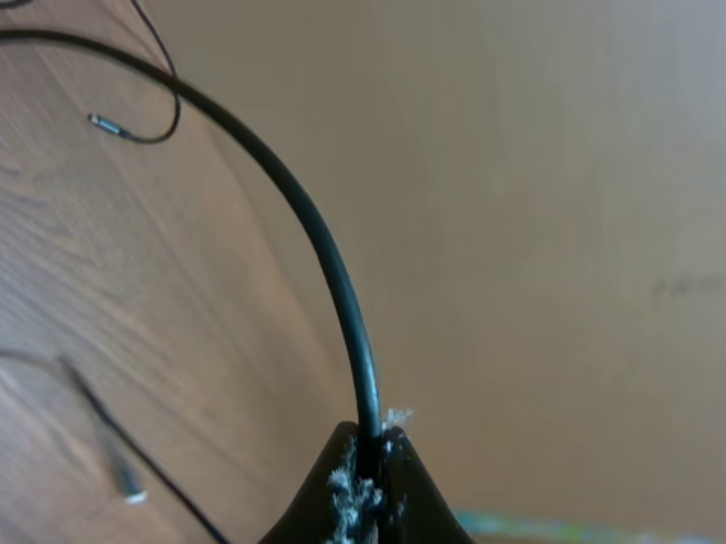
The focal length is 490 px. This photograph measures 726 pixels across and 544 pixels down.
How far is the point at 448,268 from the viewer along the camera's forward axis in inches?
27.14

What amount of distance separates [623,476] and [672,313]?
40.8 centimetres

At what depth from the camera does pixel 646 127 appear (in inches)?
20.06

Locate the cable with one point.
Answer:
(330, 265)

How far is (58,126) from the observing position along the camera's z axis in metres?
0.449

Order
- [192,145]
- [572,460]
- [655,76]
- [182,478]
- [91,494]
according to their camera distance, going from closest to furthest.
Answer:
[91,494] < [655,76] < [182,478] < [192,145] < [572,460]

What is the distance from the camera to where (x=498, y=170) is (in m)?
0.579

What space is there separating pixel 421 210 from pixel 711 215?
338 mm

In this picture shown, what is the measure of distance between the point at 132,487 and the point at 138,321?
16.2 cm

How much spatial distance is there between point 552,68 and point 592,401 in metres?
0.539

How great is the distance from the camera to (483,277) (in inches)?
26.99

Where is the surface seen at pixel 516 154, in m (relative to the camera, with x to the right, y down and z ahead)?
(0.178, -0.136, 0.563)

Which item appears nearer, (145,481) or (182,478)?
(145,481)

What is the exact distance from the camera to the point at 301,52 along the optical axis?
0.551 meters

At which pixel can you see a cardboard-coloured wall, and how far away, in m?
(617, 180), 0.552 m

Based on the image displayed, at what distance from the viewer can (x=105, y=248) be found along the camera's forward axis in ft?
1.578

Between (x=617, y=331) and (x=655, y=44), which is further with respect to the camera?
(x=617, y=331)

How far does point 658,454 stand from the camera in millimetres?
825

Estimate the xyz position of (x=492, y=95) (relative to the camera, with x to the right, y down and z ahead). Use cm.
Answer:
(14.0, -19.1, 52.7)
